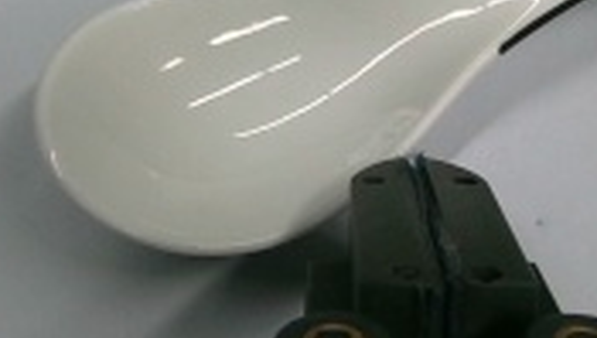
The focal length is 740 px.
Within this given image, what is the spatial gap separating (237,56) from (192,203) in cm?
2.1

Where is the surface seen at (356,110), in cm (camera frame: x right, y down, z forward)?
(0.8, -0.8, 9.9)

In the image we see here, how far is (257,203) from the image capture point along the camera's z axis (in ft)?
0.316

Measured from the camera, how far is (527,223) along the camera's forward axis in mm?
116

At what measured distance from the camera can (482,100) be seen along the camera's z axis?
125 millimetres

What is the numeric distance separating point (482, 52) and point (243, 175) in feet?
0.120

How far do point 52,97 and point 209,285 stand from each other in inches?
1.34

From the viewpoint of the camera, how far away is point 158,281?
111 millimetres

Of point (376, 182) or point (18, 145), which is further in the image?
point (18, 145)

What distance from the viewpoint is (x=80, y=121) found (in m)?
0.098

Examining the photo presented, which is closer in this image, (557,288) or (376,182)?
(376,182)

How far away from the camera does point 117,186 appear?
0.105 meters

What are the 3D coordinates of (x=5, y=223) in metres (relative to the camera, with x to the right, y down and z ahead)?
(-0.043, 0.008, 0.113)

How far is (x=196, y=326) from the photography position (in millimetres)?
108

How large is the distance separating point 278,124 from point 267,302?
26 mm

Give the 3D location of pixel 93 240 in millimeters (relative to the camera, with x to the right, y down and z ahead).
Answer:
(-30, 11, 112)

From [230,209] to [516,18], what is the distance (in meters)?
0.048

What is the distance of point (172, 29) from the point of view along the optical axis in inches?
4.05

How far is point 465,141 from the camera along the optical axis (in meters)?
0.122
